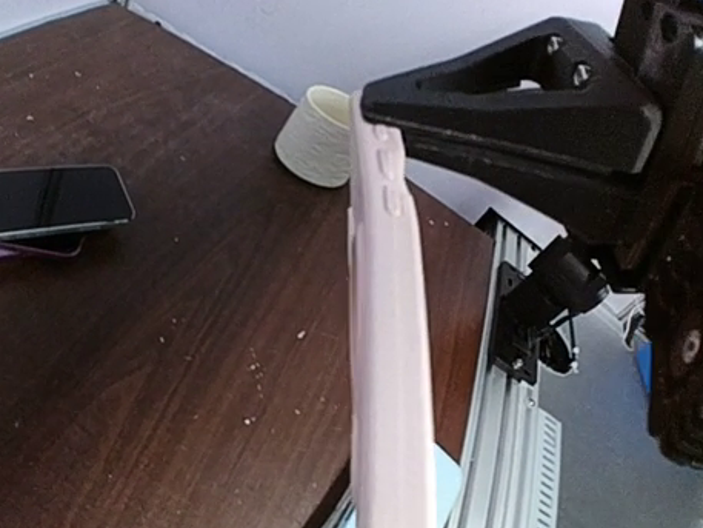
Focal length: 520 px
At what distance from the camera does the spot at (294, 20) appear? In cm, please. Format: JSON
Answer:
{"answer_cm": 71.5}
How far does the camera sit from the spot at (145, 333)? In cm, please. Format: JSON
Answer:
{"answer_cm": 36.8}
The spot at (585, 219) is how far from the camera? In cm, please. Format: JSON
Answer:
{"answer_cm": 14.4}
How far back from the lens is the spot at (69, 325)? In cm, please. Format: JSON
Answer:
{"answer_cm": 33.9}
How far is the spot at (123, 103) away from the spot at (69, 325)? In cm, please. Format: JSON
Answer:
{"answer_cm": 30.8}
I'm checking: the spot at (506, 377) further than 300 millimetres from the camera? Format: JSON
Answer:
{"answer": true}
